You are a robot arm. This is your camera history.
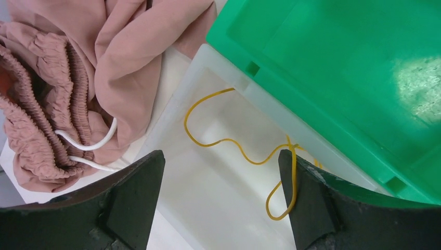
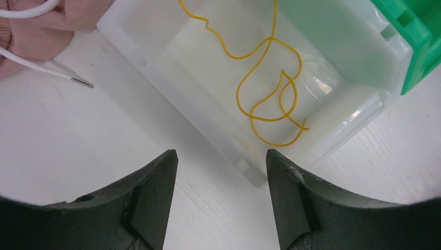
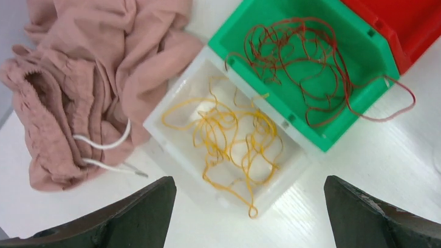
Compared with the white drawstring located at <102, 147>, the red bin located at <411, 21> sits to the right in the photo.
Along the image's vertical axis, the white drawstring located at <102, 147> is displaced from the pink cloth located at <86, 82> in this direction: down.
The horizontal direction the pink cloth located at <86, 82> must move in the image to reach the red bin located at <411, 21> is right.
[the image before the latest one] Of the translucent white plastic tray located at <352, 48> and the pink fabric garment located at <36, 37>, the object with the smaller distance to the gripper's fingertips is the translucent white plastic tray.
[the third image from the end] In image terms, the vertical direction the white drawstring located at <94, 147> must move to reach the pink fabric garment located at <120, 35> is up.
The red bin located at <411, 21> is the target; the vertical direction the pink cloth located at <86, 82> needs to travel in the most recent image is up.
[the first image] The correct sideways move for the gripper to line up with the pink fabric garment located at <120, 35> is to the left.
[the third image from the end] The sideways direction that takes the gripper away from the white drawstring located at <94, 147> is right.
